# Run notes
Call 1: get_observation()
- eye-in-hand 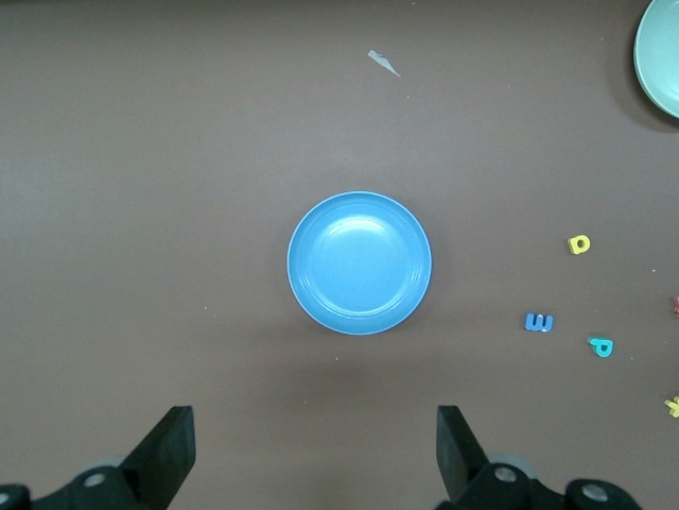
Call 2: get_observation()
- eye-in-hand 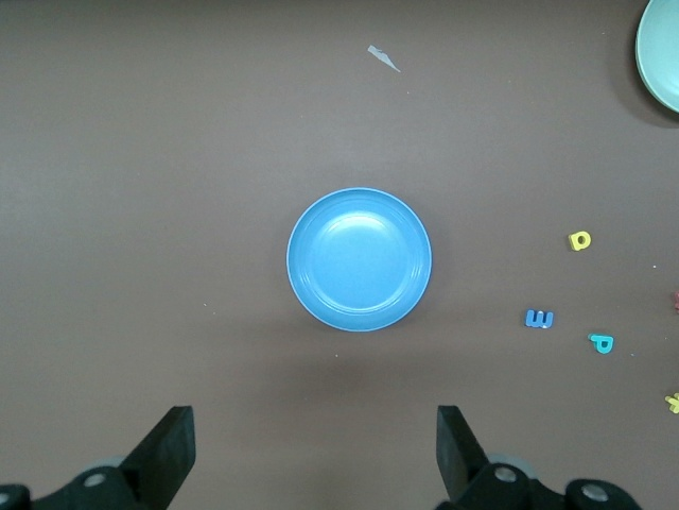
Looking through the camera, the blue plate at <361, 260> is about 58.1 centimeters away.
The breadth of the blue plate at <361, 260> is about 19.9 centimeters.
